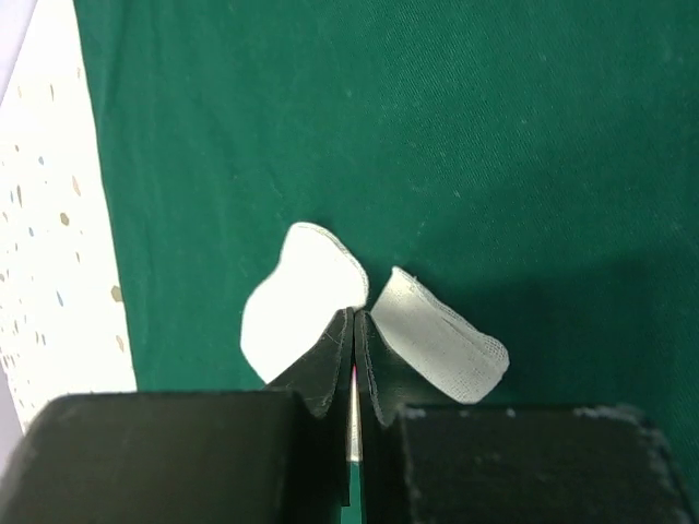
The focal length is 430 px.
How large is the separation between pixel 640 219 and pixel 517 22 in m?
0.06

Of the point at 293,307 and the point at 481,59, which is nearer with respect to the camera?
the point at 481,59

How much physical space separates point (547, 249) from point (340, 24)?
3.94 inches

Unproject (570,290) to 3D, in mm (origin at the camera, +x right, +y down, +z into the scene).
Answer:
(57, 6, 114)

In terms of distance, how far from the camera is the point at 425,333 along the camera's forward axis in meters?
0.14

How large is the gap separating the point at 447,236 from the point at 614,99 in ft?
0.18

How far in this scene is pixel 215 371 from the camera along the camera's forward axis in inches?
9.09

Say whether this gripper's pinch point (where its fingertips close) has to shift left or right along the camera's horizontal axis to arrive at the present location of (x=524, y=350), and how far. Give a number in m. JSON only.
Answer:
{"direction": "right", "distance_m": 0.050}

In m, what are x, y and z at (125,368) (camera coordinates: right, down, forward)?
(-0.172, 0.074, 0.315)

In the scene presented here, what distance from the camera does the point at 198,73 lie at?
19.4 centimetres

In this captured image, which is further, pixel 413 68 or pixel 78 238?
pixel 78 238

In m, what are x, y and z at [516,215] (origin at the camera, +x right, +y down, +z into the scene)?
(0.044, -0.015, 0.120)

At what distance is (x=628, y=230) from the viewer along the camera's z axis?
10.4 centimetres

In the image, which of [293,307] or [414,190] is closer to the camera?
[414,190]

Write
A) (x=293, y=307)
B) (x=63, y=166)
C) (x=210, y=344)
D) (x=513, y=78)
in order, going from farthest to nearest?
(x=63, y=166), (x=210, y=344), (x=293, y=307), (x=513, y=78)

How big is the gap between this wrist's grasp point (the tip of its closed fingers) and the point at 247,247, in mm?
72

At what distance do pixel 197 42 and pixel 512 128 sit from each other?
150 millimetres

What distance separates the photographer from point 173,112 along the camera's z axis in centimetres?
21.2

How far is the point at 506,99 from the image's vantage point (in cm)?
11.6

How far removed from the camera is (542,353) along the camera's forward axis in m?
0.12

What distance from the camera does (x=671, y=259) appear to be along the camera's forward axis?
0.326ft

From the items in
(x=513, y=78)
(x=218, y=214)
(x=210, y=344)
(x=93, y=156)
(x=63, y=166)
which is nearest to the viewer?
(x=513, y=78)

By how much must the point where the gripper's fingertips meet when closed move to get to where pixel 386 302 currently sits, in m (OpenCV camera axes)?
(0.011, -0.006, 0.001)

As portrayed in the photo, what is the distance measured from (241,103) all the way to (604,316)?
156 mm

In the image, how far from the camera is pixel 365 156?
0.483 ft

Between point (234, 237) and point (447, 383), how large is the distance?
4.60 inches

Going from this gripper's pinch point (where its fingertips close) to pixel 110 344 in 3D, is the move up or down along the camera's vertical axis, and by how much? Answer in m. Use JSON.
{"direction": "down", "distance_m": 0.039}
